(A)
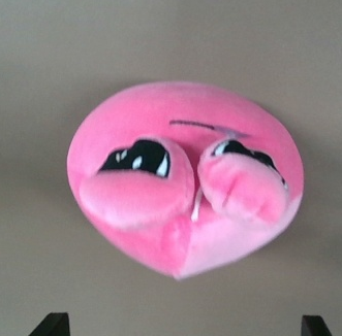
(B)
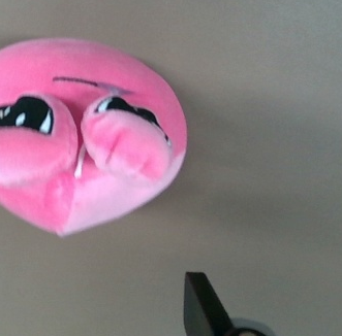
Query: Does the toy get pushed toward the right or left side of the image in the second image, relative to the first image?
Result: left
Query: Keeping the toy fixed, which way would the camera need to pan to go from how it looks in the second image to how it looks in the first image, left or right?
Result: left
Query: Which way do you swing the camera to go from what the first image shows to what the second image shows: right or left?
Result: right
